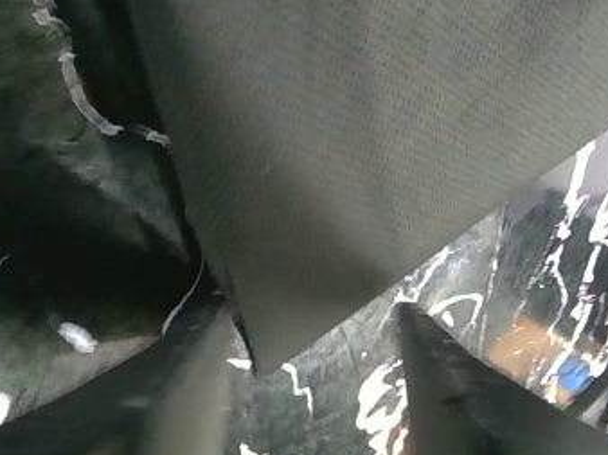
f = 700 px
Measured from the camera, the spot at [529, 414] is 0.085 m away.
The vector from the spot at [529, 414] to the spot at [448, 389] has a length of 0.012 m.
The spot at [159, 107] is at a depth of 0.108 m.
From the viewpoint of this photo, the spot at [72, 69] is 0.102 m away.
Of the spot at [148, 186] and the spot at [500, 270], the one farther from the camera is the spot at [500, 270].
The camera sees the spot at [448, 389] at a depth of 0.093 m.
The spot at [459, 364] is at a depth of 0.105 m.
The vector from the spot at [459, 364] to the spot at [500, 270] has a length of 0.150 m.
